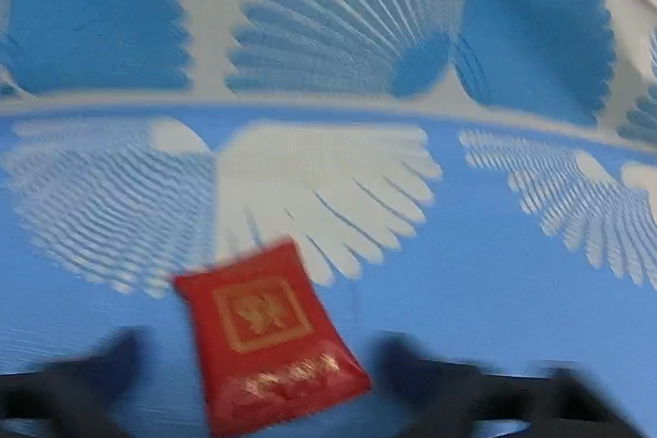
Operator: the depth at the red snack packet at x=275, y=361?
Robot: 139 millimeters.
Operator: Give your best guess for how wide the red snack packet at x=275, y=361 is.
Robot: 47 millimeters.
